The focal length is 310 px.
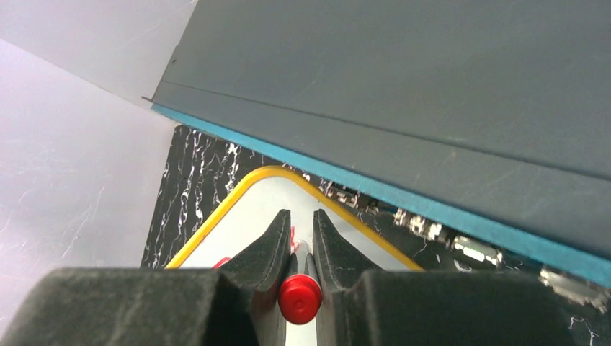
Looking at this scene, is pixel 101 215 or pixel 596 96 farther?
pixel 101 215

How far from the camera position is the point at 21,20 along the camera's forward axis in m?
0.515

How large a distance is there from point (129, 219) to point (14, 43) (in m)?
0.404

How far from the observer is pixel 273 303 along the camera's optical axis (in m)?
0.069

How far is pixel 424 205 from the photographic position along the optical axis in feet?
0.277

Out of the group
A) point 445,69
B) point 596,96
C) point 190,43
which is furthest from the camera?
point 190,43

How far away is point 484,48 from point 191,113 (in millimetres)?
139

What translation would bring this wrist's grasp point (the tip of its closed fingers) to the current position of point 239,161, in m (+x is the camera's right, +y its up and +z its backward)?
(-0.130, 0.049, -0.471)

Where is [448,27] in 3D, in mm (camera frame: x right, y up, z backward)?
(44, 45, -95)

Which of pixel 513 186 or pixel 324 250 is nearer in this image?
pixel 513 186

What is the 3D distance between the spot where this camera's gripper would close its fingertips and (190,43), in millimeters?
131

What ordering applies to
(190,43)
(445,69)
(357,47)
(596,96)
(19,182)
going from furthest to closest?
(19,182) > (190,43) > (357,47) > (445,69) > (596,96)

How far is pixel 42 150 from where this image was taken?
24.08 inches

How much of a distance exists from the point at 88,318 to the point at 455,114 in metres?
0.090

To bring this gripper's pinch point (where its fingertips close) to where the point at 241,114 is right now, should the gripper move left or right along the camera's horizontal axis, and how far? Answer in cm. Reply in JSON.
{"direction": "left", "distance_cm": 2.8}

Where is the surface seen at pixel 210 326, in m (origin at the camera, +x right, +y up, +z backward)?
(-0.011, -0.017, -0.035)

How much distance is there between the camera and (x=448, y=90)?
0.089 metres

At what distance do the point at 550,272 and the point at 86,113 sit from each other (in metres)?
0.826

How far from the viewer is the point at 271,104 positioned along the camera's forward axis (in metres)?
0.132

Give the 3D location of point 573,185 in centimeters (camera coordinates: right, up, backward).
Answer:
(5.8, -0.2, -6.7)

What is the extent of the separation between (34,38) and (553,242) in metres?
0.781

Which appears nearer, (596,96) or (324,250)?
(596,96)

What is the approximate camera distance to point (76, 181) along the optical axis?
2.150 feet

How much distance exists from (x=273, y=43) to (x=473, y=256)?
0.119 m

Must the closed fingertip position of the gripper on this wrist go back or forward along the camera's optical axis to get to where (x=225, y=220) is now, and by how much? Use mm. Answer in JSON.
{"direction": "forward", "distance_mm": 62}

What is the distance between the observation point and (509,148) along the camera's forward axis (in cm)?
7.6

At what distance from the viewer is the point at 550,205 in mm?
68
